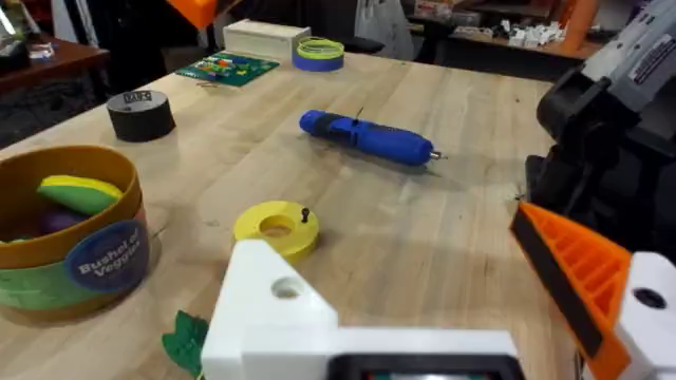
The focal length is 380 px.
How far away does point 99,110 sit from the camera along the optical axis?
2.157ft

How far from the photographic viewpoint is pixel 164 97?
59.2 centimetres

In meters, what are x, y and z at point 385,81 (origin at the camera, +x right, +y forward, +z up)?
(0.107, 0.823, 0.240)

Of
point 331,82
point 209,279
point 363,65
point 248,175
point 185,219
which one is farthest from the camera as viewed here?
point 363,65

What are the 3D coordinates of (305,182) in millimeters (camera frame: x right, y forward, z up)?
(-38, 503, 15)

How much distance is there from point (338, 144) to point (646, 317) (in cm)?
48.3

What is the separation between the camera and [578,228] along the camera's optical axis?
0.181 meters

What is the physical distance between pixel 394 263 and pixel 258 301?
0.278m

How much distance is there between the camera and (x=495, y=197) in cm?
49.0

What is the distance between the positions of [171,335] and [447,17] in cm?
190.2

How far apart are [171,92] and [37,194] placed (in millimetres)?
421

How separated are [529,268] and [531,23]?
1734 mm

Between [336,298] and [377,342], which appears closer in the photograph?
[377,342]

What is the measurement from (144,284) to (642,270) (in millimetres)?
366

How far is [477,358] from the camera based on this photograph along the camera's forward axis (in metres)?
0.103

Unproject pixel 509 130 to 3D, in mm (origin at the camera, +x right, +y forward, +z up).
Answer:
(296, 653, 108)

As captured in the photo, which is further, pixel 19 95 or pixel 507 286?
pixel 19 95

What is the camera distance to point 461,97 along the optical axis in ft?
2.511

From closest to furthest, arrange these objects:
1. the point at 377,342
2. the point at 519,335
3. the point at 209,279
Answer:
the point at 377,342, the point at 519,335, the point at 209,279

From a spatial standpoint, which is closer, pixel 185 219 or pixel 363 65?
pixel 185 219

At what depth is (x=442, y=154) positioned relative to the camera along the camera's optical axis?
554 mm

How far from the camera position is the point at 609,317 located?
13.7 centimetres

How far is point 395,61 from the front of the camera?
93.7cm
